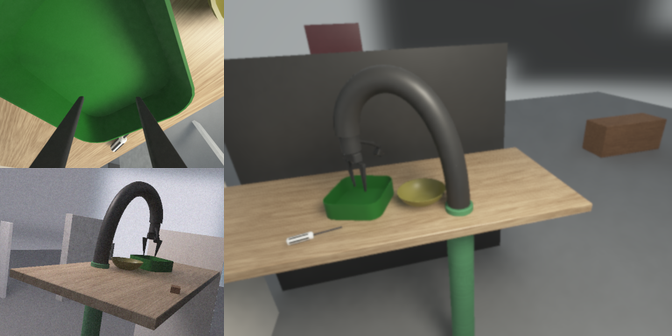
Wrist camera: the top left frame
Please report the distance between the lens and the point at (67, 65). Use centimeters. 16
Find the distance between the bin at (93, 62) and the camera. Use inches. 6
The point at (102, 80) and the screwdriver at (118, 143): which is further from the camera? screwdriver at (118, 143)
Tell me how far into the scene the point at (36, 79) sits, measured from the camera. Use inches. 7
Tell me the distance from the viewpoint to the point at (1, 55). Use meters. 0.13
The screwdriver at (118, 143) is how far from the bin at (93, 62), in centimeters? 22
